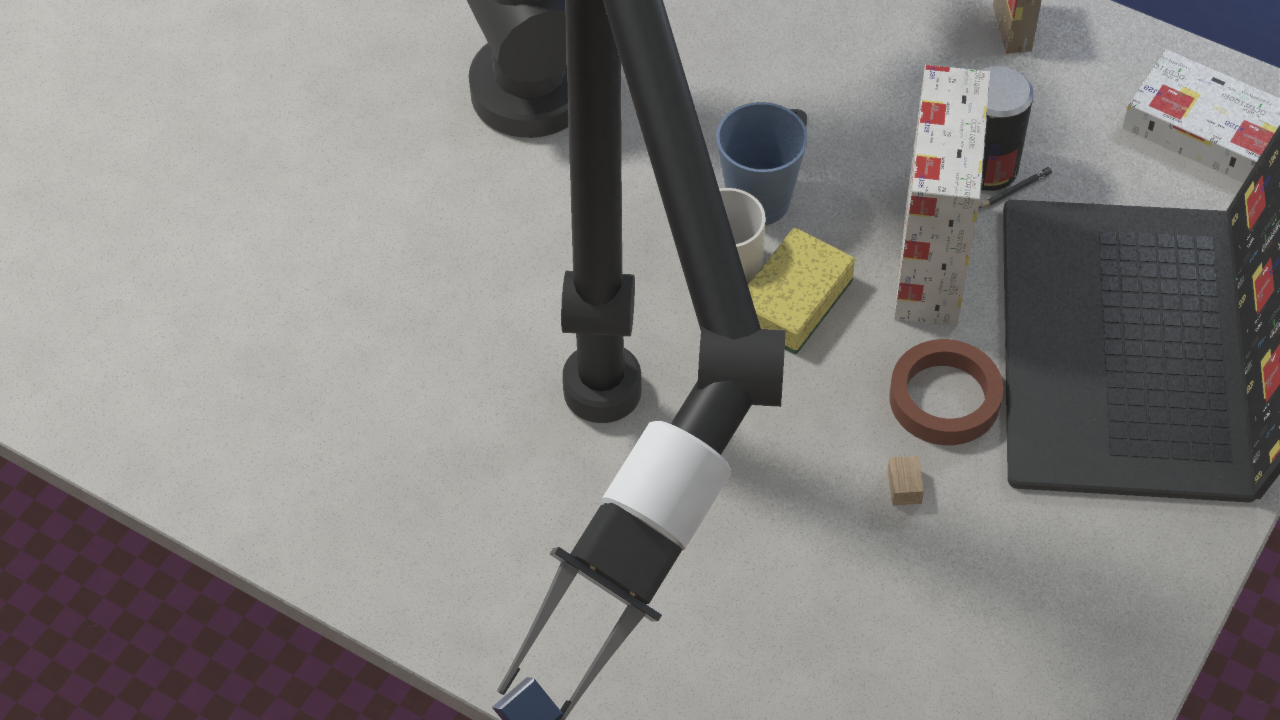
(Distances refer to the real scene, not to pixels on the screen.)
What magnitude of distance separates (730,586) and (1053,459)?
32.6 cm

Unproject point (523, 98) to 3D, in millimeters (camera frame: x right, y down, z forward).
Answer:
(-120, -268, 2308)

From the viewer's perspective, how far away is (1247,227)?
2.176 metres

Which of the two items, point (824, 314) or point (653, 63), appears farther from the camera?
point (824, 314)

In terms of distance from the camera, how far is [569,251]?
2239 millimetres

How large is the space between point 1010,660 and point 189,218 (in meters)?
0.928

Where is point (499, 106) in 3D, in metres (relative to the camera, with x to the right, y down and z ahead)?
(-0.144, -0.260, 2.303)

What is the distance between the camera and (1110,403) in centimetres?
211.3

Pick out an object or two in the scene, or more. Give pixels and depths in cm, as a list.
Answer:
- pencil [1017,187]: 226.9 cm
- laptop [1145,345]: 215.0 cm

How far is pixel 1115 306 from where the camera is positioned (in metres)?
2.177

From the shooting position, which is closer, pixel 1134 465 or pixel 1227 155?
pixel 1134 465

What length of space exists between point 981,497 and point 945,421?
0.257ft

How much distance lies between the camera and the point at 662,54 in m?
1.649

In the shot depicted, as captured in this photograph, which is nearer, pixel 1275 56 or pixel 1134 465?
pixel 1134 465

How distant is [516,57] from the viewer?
2.224m

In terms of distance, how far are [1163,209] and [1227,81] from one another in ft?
0.553

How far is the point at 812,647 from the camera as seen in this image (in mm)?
1986

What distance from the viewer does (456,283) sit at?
221.9cm
